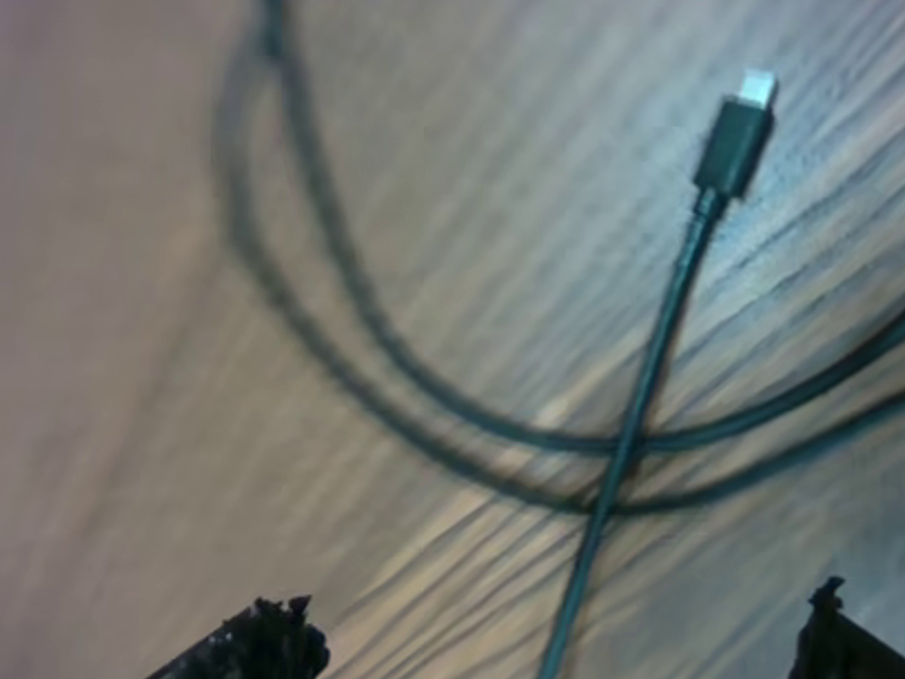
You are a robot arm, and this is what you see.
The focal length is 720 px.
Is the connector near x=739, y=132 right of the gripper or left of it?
right
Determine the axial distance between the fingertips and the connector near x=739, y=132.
approximately 0.096 m
